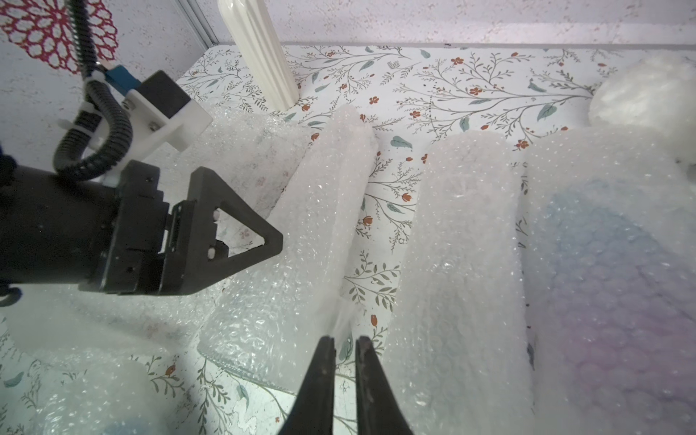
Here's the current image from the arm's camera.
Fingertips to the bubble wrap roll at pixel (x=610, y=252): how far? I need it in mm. Distance is 184 mm.
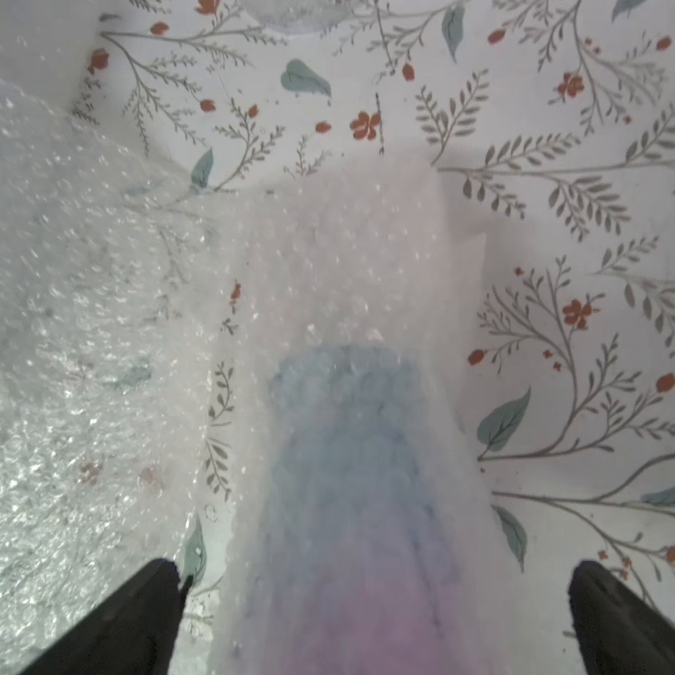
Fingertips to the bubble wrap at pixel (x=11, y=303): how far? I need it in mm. Distance is 253 mm.
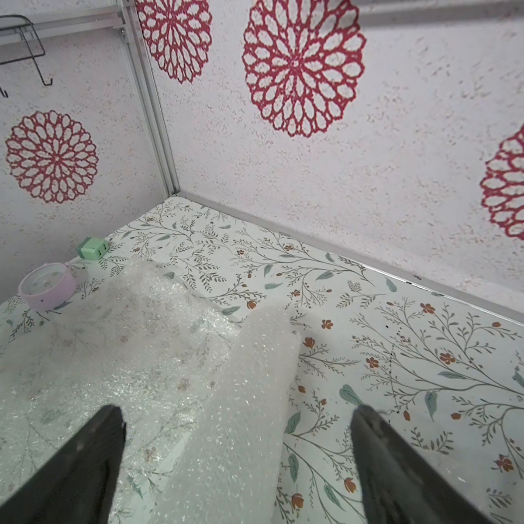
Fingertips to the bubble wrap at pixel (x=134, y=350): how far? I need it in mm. Distance is 378 mm.
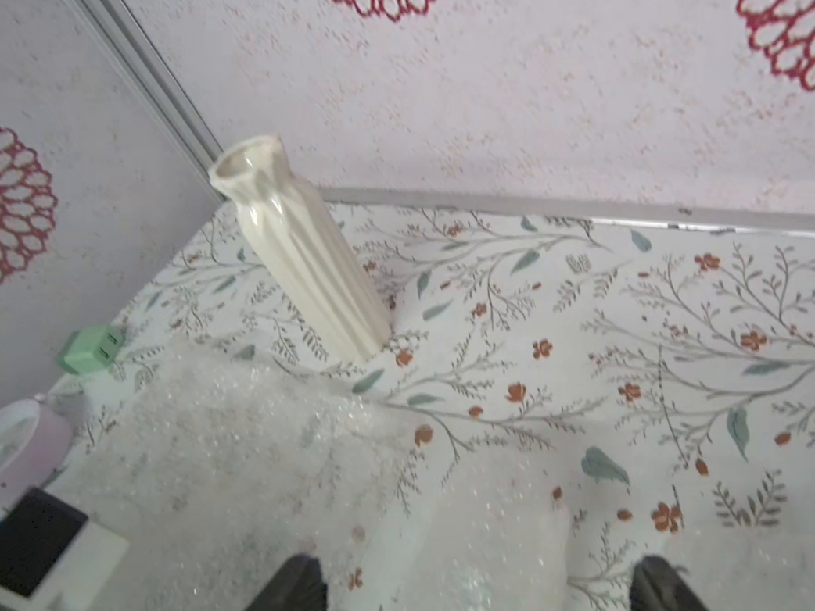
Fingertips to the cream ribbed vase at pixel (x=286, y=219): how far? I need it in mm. Distance is 304 mm.
